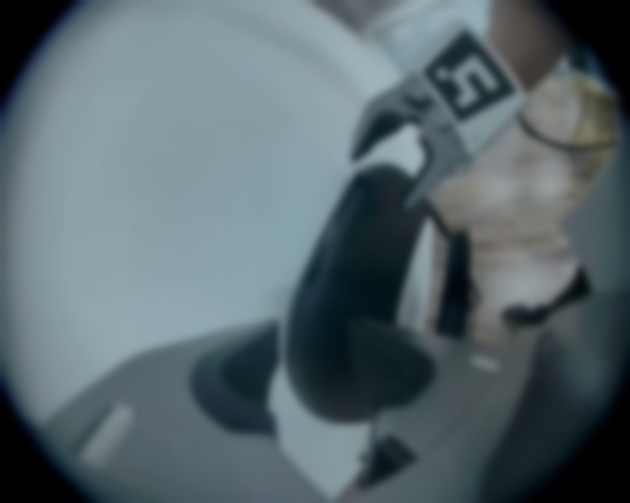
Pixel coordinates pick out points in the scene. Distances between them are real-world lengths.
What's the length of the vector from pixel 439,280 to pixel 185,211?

Approximately 44.7 inches.

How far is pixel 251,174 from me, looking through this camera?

It's 5.2 inches away.

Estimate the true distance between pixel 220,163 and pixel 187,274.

~4.0 inches

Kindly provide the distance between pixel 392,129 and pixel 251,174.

Approximately 7.3 inches.

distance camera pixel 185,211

Maybe 3.8 inches.

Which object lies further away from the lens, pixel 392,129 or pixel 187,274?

pixel 392,129

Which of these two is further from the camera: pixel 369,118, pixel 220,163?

Pixel 369,118 is farther.

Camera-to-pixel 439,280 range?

Approximately 30.0 inches.

